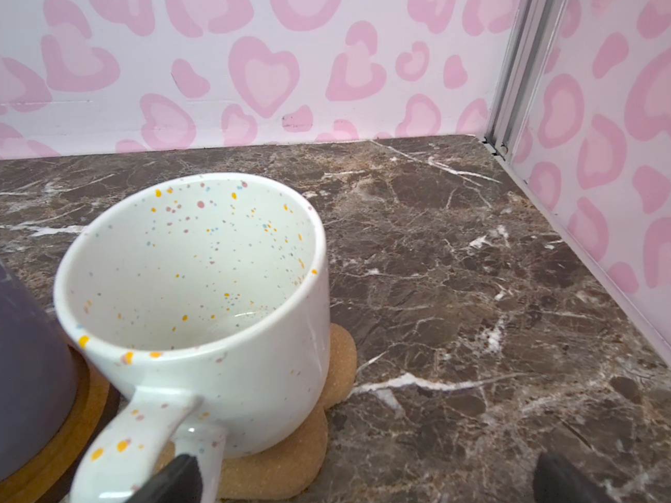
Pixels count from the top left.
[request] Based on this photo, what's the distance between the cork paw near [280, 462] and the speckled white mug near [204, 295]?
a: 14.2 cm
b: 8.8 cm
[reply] b
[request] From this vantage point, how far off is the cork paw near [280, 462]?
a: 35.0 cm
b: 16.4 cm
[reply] b
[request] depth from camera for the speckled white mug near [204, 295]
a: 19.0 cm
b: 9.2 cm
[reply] a
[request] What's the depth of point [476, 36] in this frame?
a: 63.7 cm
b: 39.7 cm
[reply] b
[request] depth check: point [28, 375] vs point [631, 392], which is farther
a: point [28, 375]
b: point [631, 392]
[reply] b
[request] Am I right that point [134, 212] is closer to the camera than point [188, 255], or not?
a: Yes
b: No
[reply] a
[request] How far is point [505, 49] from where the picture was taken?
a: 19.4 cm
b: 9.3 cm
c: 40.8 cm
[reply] c
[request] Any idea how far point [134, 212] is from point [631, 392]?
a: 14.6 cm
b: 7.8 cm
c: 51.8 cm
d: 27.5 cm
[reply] d
